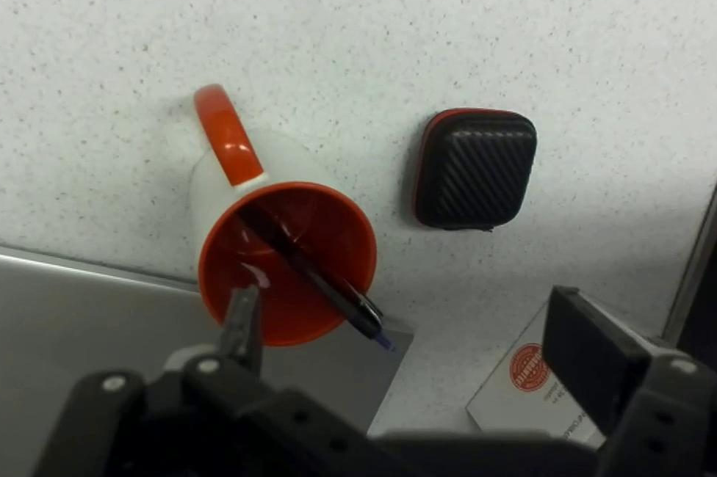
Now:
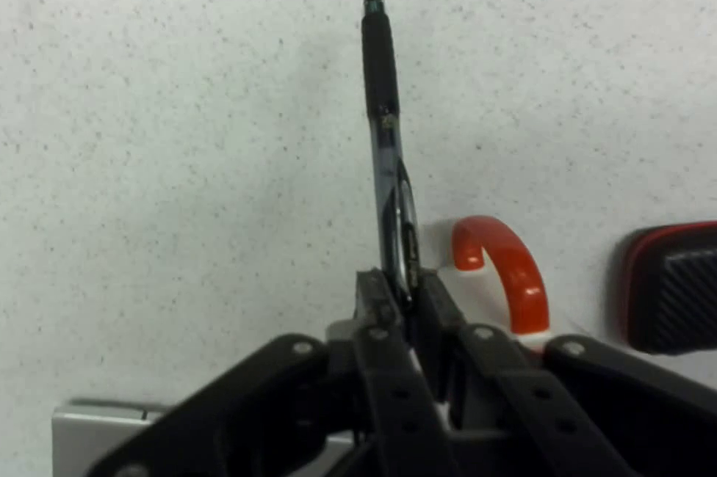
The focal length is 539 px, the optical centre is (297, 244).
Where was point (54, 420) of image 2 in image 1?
out of view
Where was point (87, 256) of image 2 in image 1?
out of view
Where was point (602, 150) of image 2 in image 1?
[415, 24]
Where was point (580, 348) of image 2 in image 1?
on the gripper
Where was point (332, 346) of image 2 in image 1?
on the gripper
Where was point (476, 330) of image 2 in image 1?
on the gripper
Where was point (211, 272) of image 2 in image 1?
[6, 80]
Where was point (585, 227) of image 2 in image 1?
[394, 100]
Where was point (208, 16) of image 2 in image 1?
out of view
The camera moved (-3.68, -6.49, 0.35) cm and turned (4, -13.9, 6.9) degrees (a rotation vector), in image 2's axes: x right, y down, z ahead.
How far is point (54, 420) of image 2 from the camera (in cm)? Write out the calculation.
In image 1: out of view, so can't triangulate
Depth ~ 31.6 cm
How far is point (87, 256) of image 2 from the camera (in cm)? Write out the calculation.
In image 1: out of view, so can't triangulate
Depth ~ 29.7 cm
